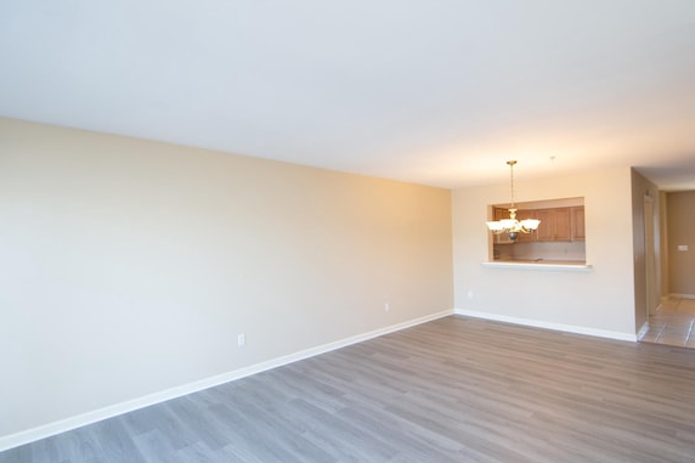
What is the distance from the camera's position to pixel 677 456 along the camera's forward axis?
2250 mm

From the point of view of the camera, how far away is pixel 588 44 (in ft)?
5.98

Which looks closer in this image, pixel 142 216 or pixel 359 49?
pixel 359 49

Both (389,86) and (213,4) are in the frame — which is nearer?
(213,4)

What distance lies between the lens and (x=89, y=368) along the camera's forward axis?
2992 mm

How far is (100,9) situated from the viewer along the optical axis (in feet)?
5.03

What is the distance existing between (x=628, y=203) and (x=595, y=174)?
59 cm

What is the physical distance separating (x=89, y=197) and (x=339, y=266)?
2.88 metres

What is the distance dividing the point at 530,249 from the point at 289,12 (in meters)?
7.39

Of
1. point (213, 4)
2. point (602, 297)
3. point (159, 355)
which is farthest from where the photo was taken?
point (602, 297)

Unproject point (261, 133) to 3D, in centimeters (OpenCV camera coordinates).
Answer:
(-76, -88, 324)

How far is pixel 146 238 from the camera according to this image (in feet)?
10.9

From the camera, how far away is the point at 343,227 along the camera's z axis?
4.97 m

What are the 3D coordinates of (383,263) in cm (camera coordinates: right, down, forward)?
(56, 50, 550)

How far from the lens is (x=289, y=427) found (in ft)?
9.22

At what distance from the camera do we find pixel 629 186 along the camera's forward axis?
479 cm

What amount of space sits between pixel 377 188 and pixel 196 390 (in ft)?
11.6

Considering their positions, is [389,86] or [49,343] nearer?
[389,86]

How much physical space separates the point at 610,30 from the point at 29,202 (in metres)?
3.92

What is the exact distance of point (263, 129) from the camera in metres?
3.14

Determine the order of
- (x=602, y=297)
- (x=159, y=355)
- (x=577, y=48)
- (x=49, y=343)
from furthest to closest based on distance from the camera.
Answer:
(x=602, y=297)
(x=159, y=355)
(x=49, y=343)
(x=577, y=48)

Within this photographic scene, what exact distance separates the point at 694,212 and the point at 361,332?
26.2ft

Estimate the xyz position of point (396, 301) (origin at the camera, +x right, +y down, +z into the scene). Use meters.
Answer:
(0.80, 1.14, 5.69)
